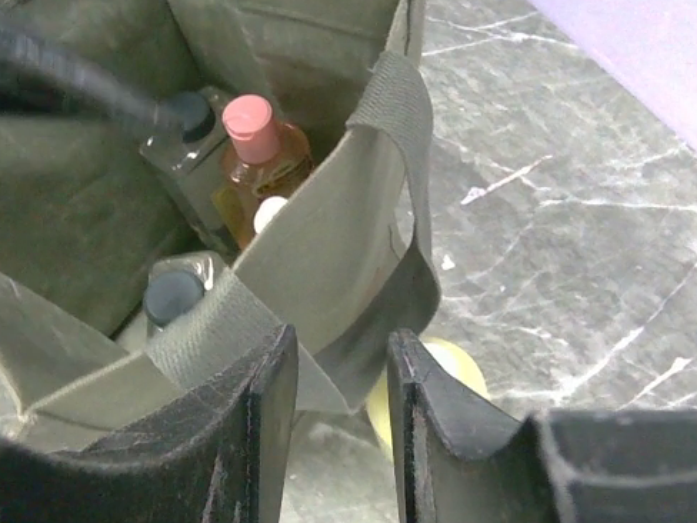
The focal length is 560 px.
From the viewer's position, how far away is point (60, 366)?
228 mm

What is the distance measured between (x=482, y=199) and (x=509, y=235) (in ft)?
0.148

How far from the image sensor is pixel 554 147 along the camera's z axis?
55.2 cm

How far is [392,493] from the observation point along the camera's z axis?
0.429 meters

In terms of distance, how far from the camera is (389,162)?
0.259 m

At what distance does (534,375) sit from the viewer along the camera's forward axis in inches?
18.00

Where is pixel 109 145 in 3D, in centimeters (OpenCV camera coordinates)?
(-17.2, -8.4, 40.8)

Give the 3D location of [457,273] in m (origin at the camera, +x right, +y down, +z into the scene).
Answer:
(0.099, 0.011, 0.504)

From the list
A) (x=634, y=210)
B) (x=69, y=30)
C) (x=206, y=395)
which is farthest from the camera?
(x=634, y=210)

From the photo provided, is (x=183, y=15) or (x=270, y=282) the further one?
(x=183, y=15)

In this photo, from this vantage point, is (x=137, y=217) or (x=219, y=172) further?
(x=137, y=217)

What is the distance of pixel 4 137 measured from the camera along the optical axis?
341 mm

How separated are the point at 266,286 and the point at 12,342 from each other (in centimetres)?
9.7

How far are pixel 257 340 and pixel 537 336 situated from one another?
336 mm

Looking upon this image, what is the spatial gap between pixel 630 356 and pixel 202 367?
392 millimetres

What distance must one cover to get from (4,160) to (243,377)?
319mm

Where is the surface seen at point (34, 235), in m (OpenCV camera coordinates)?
(-0.212, -0.018, 0.384)

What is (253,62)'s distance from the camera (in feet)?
1.137

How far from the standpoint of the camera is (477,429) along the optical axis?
78mm

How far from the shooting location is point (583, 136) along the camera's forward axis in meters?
0.555

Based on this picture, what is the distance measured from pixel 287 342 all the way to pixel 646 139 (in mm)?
536

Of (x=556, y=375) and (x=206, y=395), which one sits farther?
(x=556, y=375)

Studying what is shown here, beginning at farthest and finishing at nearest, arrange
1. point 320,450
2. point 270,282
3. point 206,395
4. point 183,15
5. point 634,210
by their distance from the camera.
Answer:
1. point 634,210
2. point 320,450
3. point 183,15
4. point 270,282
5. point 206,395
